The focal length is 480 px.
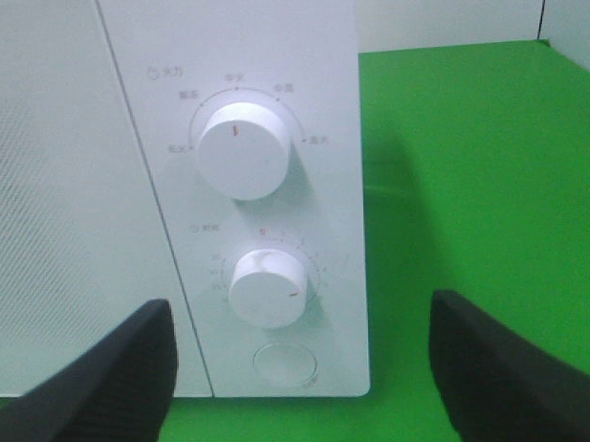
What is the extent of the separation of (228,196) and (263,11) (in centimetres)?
7.2

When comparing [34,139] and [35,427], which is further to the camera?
[34,139]

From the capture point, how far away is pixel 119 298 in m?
0.252

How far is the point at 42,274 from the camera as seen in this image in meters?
0.245

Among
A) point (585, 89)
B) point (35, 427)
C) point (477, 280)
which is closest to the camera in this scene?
point (35, 427)

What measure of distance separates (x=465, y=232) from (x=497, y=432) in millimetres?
361

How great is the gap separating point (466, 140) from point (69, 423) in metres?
0.575

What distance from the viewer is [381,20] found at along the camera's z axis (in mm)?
844

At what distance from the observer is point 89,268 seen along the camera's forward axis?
0.241m

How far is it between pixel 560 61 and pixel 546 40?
6.7 centimetres

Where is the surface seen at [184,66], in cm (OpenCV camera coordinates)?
(-4.2, -5.9, 18.2)

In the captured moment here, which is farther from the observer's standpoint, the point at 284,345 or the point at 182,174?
the point at 284,345

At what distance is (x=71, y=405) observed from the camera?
74 millimetres

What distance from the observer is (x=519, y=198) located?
46.7cm

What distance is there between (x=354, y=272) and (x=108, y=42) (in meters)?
0.146

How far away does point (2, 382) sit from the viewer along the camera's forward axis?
0.965 feet

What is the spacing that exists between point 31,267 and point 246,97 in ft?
0.476

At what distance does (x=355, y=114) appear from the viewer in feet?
0.621

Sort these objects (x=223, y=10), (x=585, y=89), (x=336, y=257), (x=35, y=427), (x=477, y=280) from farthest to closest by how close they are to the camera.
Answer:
(x=585, y=89) > (x=477, y=280) > (x=336, y=257) > (x=223, y=10) > (x=35, y=427)

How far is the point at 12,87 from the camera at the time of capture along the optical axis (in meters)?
0.190

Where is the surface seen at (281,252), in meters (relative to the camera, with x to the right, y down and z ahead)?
(-0.006, 0.015, 0.228)

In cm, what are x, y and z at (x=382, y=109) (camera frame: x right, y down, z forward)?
(12.4, -15.8, 67.5)

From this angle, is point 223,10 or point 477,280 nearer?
point 223,10
